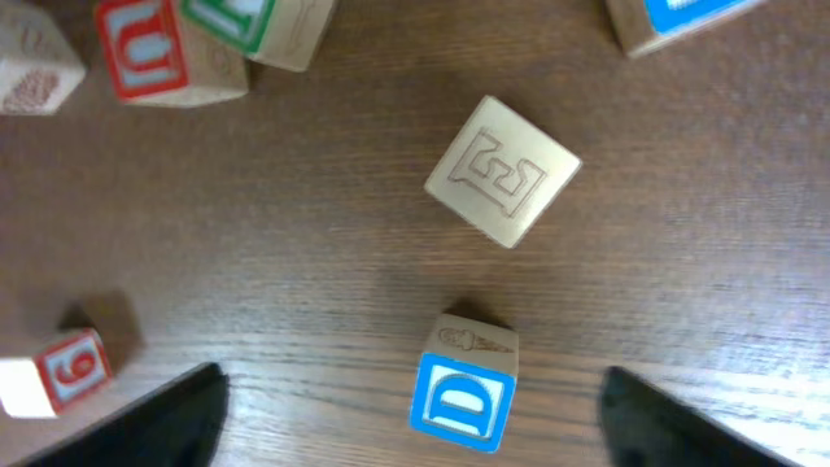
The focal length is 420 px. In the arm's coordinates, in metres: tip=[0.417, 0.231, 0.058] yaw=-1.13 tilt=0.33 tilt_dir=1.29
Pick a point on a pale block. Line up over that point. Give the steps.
Pale block: pixel (506, 169)
Spot straight below the gripper: (455, 290)
Offset right in the picture ≈ 0.018 m
Offset up in the picture ≈ 0.047 m
Picture right, in the arm's axes = (cos(yaw), sin(yaw)) = (cos(-1.13), sin(-1.13)) = (0.427, -0.904)
Picture up, in the arm's axes = (-sin(yaw), cos(yaw)) = (0.904, 0.427)
Move = offset right × picture right + offset up × picture up = 0.018 × (0.427, -0.904) + 0.047 × (0.904, 0.427) = (0.050, 0.004) m
New position = tip + move = (0.417, 0.231) + (0.050, 0.004) = (0.467, 0.235) m
Length of the move = √(0.050² + 0.004²) = 0.050 m
Lined up before moving (within 0.02 m)? 0.050 ≥ 0.02, so no
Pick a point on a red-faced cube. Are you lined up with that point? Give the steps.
Red-faced cube: pixel (47, 380)
Spot straight below the gripper: (455, 290)
Offset right in the picture ≈ -0.177 m
Offset up in the picture ≈ -0.049 m
Picture right, in the arm's axes = (cos(yaw), sin(yaw)) = (cos(-1.13), sin(-1.13)) = (0.427, -0.904)
Picture up, in the arm's axes = (-sin(yaw), cos(yaw)) = (0.904, 0.427)
Move = offset right × picture right + offset up × picture up = -0.177 × (0.427, -0.904) + (-0.049) × (0.904, 0.427) = (-0.120, 0.139) m
New position = tip + move = (0.417, 0.231) + (-0.120, 0.139) = (0.297, 0.370) m
Length of the move = √((-0.120)² + 0.139²) = 0.184 m
Lined up (within 0.02 m)? 0.184 ≥ 0.02, so no
